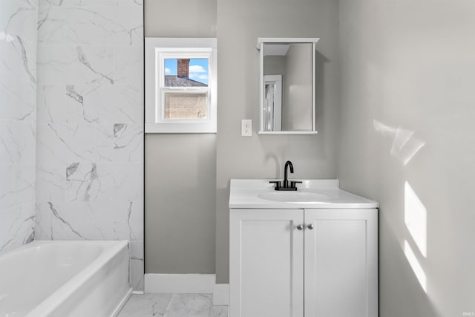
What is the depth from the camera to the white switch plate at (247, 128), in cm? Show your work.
Opposite edges: (246, 119), (246, 136)
Physical span across the line of sight ~ 12.7 cm
Span in pixels = 136 - 119 = 17 px
Focal length ~ 280 px
Depth = focal length * physical span / span in pixels = 280 * 12.7 / 17 = 209.2 cm
